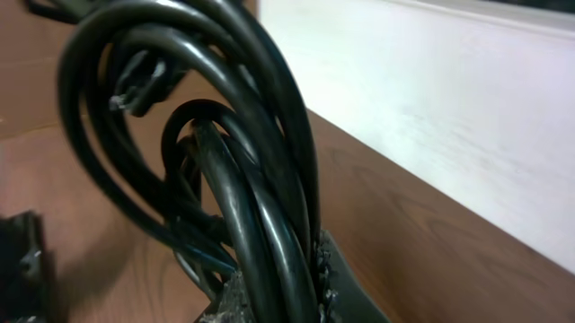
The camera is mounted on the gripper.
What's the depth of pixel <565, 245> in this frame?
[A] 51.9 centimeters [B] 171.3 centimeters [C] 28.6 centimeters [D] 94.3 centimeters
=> A
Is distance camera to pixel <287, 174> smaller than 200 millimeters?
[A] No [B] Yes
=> B
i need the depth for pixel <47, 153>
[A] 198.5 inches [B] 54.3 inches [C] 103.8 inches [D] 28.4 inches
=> D
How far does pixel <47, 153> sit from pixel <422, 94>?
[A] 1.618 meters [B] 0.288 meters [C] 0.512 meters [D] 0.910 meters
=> D
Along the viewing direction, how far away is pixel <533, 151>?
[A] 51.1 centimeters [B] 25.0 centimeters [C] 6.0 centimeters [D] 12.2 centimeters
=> A
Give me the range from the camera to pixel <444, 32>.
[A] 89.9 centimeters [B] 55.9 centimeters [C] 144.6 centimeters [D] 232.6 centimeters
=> B
